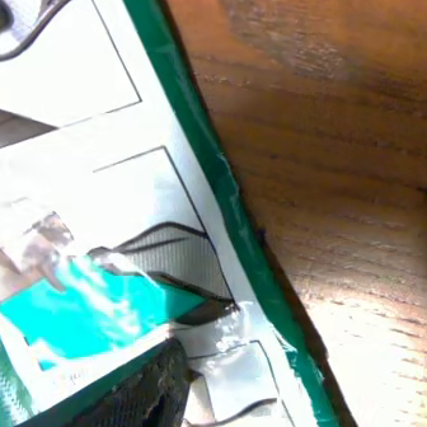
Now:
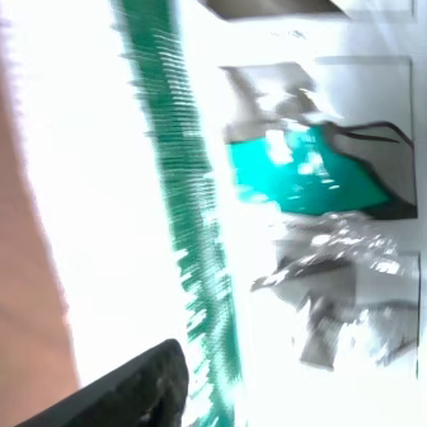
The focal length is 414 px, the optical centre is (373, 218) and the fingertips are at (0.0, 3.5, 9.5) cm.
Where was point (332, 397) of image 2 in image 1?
out of view
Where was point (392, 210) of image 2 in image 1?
[211, 309]
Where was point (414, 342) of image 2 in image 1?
out of view
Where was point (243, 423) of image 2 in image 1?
out of view
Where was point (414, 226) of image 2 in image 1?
[241, 318]
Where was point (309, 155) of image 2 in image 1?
[90, 287]
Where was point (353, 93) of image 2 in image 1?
[112, 205]
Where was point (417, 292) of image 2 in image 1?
[274, 386]
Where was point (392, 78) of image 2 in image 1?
[147, 172]
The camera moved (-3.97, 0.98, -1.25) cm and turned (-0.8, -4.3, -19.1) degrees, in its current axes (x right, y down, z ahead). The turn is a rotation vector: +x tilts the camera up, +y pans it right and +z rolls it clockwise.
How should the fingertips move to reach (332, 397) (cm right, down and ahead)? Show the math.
Same point in image 1: out of view, so can't triangulate
Depth by eye ≈ 12.8 cm
Right of the camera = (x - centre x) · depth / focal length = (332 - 373) · 12.8 / 414 = -1.3 cm
Down from the camera = (y - centre y) · depth / focal length = (397 - 218) · 12.8 / 414 = 5.5 cm
From the fingertips = (right, down, depth) - fingertips = (-1.3, 5.5, 12.8) - (0.0, 3.5, 9.5) = (-1.3, 2.0, 3.3) cm
Is that point where the fingertips would close? no
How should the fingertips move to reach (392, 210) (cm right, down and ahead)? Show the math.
Same point in image 1: (211, 309)
Lens distortion: small
Without the rotation = (211, 309) rotated by (0.8, 4.3, 19.1) degrees = (227, 249)
Disparity in x = 227 - 392 = -165 px
Pixels from centre = 227 - 373 = -146 px
Depth = (focal length · move right - pixels from centre · move ahead) / disparity = (414 · (-3.97) - (-146) · (-1.25)) / (-165) = (-1643.58 - 182.5) / (-165) = -1826.08 / (-165) = 11.1 cm
Right of the camera = (x - centre x) · depth / focal length = (392 - 373) · 11.1 / 414 = 0.5 cm
Down from the camera = (y - centre y) · depth / focal length = (210 - 218) · 11.1 / 414 = -0.2 cm
From the fingertips = (right, down, depth) - fingertips = (0.5, -0.2, 11.1) - (0.0, 3.5, 9.5) = (0.5, -3.7, 1.6) cm
Is that point where the fingertips would close? no
